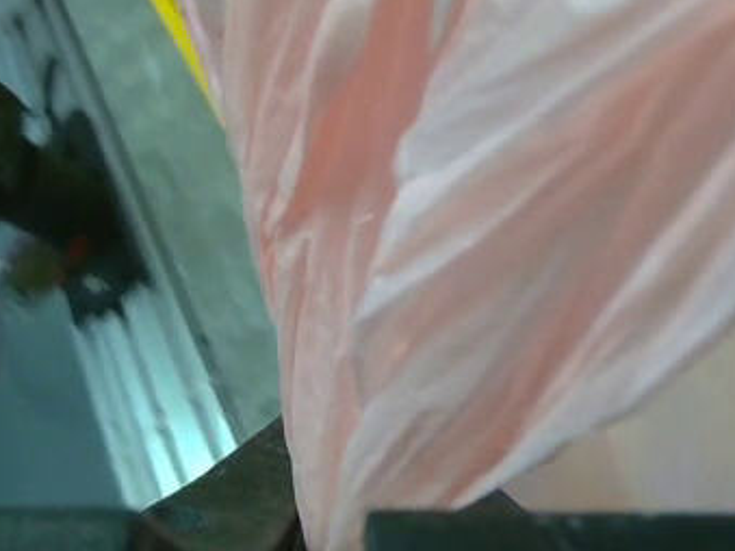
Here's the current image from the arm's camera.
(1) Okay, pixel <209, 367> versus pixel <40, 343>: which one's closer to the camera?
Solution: Pixel <209, 367>.
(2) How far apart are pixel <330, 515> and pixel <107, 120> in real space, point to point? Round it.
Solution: 26 inches.
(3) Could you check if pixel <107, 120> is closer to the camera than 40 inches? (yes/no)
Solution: Yes.
